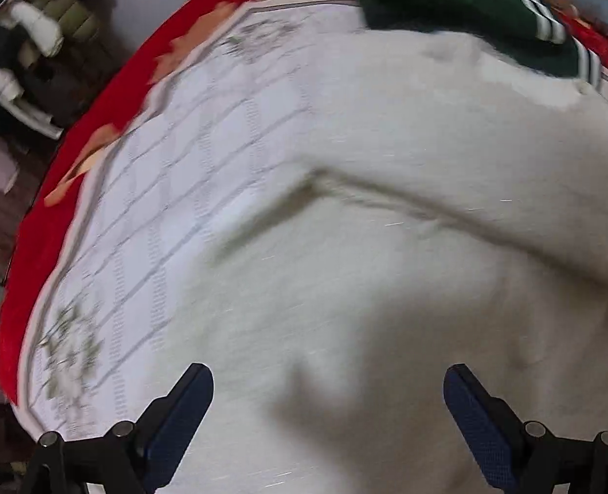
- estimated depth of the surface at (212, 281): 23 centimeters
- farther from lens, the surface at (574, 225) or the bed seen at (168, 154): the bed seen at (168, 154)
